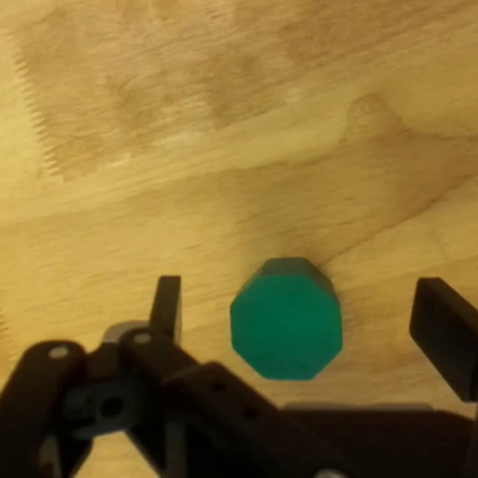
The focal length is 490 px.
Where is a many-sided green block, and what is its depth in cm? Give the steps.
Position in the image: (285, 306)
Opposite edges: (248, 281), (328, 362)
Size in pixels = sqrt((328 - 248)^2 + (362 - 281)^2) = 114 px
Physical size ≈ 3.8 cm
Distance from the camera = focal length * physical size / size in pixels = 490 * 3.8 / 114 = 16.3 cm
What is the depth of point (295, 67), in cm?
19.2
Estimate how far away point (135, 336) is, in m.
0.117
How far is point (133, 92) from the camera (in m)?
0.206
